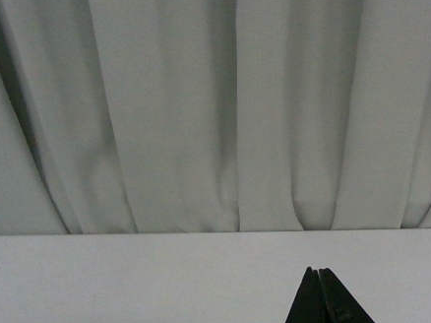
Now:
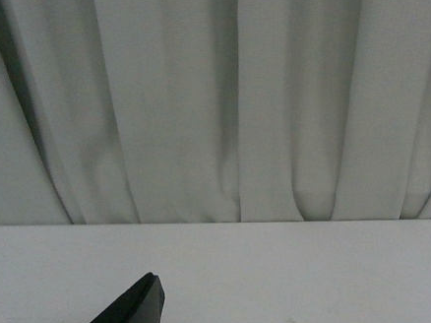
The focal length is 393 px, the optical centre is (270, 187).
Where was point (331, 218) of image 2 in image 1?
[331, 227]
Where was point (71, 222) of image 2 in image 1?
[68, 232]
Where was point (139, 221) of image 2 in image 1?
[137, 230]
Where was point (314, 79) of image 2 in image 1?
[313, 88]
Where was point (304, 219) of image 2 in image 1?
[304, 228]
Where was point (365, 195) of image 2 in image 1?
[366, 204]
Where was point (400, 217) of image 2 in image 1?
[401, 226]
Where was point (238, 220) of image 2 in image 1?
[237, 230]
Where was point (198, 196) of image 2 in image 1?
[196, 206]
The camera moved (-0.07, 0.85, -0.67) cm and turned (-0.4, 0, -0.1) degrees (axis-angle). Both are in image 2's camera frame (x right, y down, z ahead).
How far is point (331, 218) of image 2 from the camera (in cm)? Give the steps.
Match in image 1: (331, 227)
Lens distortion: small
Corrected for the turn = (331, 227) rotated by (0.4, 0, 0.1) degrees = (331, 224)
Parallax in y = 224 - 218 = 6 px, too small to triangulate
Depth: about 55.8 cm
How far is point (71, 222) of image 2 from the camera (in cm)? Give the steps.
Match in image 1: (68, 232)
Lens distortion: small
Corrected for the turn = (68, 232) rotated by (0.4, 0, 0.1) degrees = (68, 229)
Parallax in y = 229 - 222 = 7 px, too small to triangulate
Depth: about 56.0 cm
